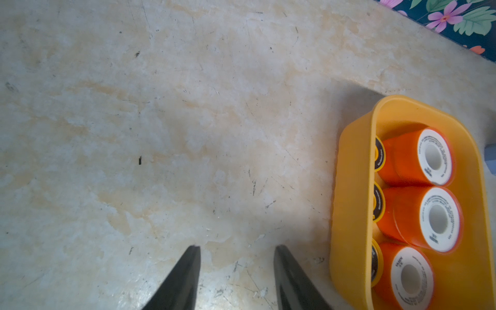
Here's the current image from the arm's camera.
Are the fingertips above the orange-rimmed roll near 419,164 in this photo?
No.
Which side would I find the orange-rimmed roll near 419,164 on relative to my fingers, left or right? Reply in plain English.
Pretty sure it's right.
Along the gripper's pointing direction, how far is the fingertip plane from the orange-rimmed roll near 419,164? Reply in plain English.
About 118mm along the axis.
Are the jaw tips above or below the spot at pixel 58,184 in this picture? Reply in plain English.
The jaw tips appear below the spot at pixel 58,184 in the picture.
